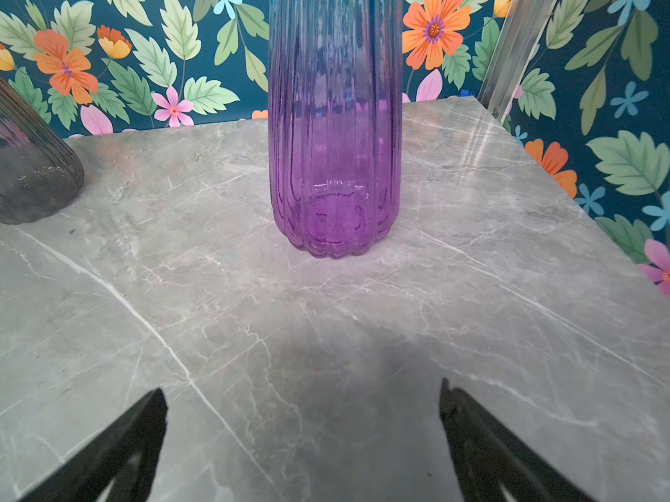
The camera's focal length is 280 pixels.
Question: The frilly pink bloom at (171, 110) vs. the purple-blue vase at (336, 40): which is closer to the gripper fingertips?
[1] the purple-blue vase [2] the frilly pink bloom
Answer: [1]

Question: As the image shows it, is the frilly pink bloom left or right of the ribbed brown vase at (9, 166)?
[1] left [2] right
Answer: [2]

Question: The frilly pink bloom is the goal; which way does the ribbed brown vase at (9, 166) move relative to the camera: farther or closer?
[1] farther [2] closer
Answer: [1]

